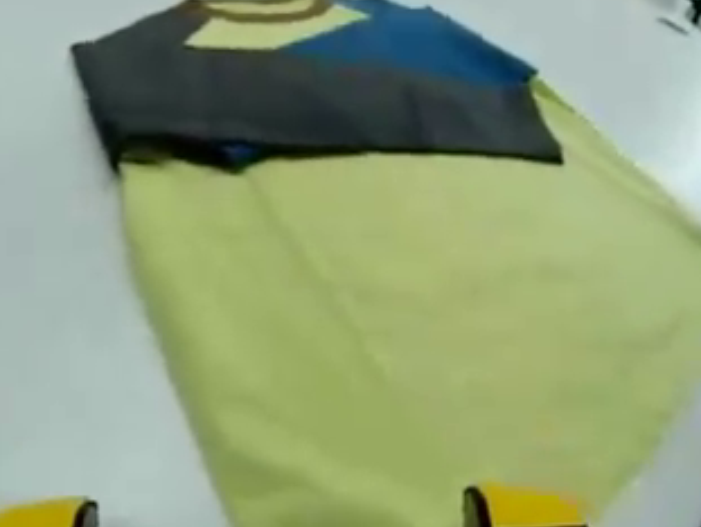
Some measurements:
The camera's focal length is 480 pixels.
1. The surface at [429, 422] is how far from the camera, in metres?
About 0.161 metres from the camera.
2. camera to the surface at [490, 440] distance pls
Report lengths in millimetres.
Maybe 160 millimetres.
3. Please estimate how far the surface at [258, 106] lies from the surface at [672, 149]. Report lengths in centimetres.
Looks like 38.8 centimetres.
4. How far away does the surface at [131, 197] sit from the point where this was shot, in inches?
It's roughly 7.7 inches from the lens.
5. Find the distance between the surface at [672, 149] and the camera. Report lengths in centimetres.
Its depth is about 37.8 centimetres.
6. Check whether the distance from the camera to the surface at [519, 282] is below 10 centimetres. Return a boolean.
false
